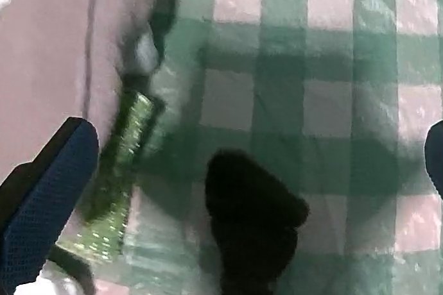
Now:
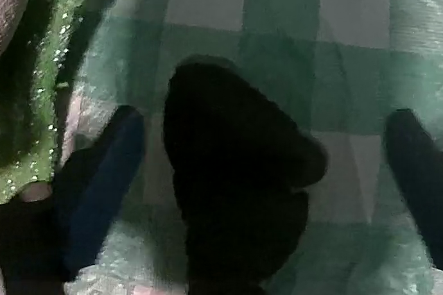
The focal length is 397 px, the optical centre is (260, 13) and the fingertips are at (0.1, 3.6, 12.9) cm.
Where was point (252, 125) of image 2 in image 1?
[262, 189]
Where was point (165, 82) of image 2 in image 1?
[204, 165]
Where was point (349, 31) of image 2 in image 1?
[324, 127]
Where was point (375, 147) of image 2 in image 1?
[343, 203]
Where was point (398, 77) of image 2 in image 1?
[358, 156]
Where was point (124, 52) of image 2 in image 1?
[173, 145]
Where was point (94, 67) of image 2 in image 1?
[152, 154]
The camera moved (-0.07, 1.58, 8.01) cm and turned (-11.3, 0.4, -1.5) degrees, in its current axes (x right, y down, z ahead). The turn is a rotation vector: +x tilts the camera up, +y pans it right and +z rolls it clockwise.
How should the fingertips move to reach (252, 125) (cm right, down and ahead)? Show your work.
In image 1: (262, 189)
Lens distortion: too large to triangulate
Depth ≈ 10.8 cm
Right of the camera = (x − centre x) × depth / focal length = (252 − 260) × 10.8 / 397 = -0.2 cm
Down from the camera = (y − centre y) × depth / focal length = (125 − 13) × 10.8 / 397 = 3.0 cm
From the fingertips = (right, down, depth) − fingertips = (-0.2, 3.0, 10.8) − (0.1, 3.6, 12.9) = (-0.3, -0.6, -2.1) cm
Between the fingers? maybe
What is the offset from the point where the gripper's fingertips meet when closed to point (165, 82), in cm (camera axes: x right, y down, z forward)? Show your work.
In image 1: (204, 165)
Lens distortion: too large to triangulate
Depth ≈ 14.5 cm
Right of the camera ≈ -3.6 cm
Down from the camera ≈ 2.6 cm
From the fingertips = (right, down, depth) − fingertips = (-3.6, 2.6, 14.5) − (0.1, 3.6, 12.9) = (-3.7, -1.0, 1.6) cm
Between the fingers? no
